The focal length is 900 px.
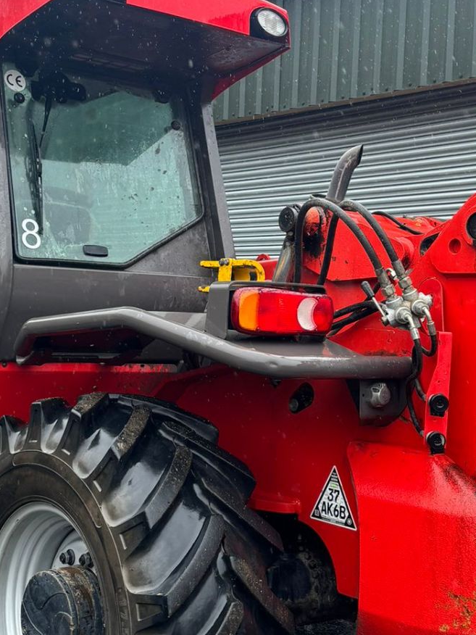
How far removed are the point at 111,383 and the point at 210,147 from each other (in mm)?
1161

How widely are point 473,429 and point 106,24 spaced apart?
1.91 metres

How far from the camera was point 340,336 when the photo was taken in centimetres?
251

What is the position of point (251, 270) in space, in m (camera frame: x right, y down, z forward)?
(0.04, -0.13, 2.53)

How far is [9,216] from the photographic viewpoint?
3059mm

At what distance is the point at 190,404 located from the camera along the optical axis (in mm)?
2956

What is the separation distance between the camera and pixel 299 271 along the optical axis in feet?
9.17

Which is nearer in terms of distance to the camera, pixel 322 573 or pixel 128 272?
pixel 322 573

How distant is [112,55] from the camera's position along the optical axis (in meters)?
3.37

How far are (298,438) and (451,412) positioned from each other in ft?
1.65

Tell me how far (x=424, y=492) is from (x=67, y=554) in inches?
46.3

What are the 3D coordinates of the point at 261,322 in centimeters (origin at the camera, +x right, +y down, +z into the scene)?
(6, 1, 225)

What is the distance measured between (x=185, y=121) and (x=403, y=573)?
7.00 ft

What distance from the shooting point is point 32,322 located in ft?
9.00

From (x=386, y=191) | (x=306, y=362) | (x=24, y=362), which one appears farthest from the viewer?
(x=386, y=191)

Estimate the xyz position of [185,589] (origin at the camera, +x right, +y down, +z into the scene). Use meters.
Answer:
(-0.13, 0.67, 2.23)

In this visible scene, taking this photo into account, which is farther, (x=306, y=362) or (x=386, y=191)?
(x=386, y=191)

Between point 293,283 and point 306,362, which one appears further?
point 293,283

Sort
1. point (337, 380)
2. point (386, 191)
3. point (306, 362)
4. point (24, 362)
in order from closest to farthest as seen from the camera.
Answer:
point (306, 362)
point (337, 380)
point (24, 362)
point (386, 191)

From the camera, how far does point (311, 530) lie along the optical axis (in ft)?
8.91

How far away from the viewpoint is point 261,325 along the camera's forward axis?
2247mm

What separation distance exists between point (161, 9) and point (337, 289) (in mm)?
1180

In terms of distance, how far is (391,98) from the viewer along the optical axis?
6.53 metres
